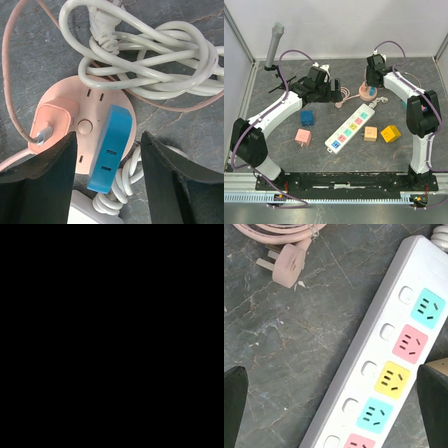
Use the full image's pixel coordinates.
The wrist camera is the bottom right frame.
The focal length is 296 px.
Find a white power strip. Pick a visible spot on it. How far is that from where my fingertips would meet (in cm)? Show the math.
Where the fingertips would meet: pixel (330, 371), depth ≈ 14.9 cm
White power strip: pixel (382, 368), depth ≈ 30.3 cm
Forward = object depth - fingertip depth = 30.3 - 14.9 = 15.4 cm
Right of the fingertips ≈ 5.1 cm
Down from the fingertips ≈ 1.6 cm
Distance = √(forward² + right² + down²) = √(15.4² + 5.1² + 1.6²) = 16.3 cm
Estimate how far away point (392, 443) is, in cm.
36.3
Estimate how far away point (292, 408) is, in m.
0.310
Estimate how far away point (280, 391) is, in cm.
30.2
